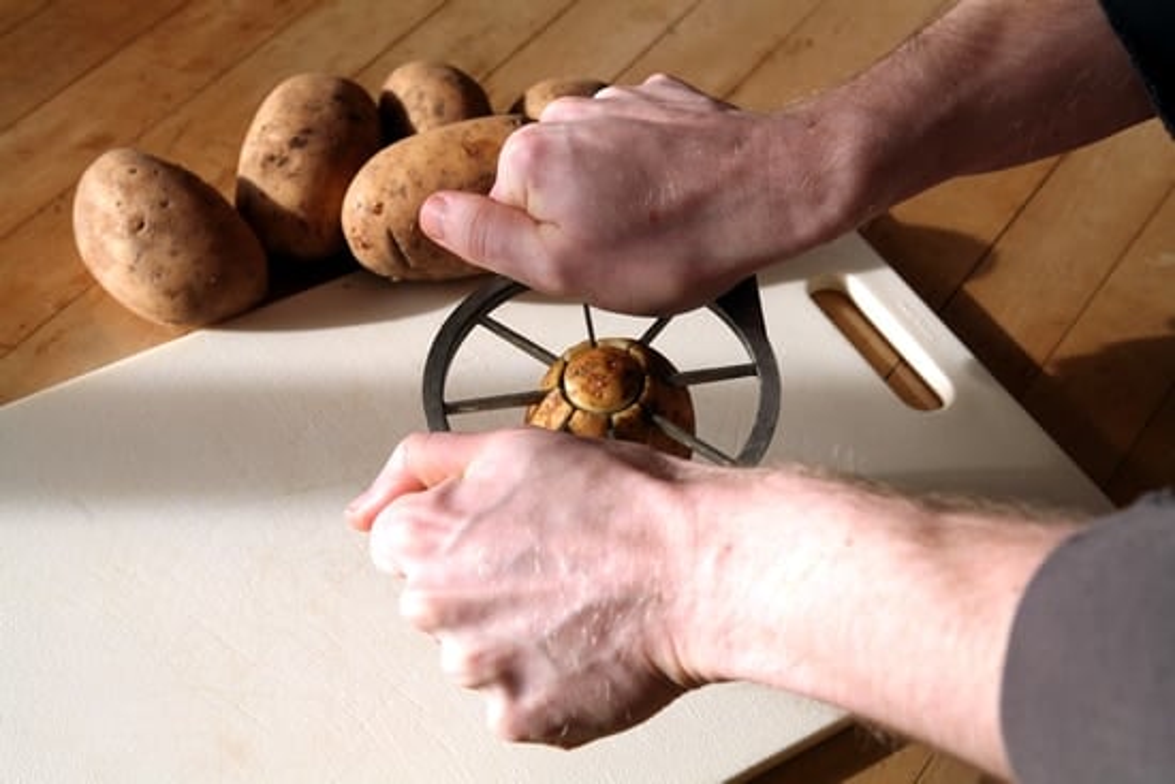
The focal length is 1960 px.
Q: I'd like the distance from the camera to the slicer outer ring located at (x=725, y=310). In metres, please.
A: 0.63
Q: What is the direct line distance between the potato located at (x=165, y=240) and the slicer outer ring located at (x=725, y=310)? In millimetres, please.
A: 210
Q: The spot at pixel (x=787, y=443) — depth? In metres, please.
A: 0.71
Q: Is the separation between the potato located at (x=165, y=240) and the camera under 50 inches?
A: yes
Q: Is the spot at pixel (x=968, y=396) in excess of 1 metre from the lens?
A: no
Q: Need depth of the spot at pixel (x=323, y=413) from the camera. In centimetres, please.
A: 71
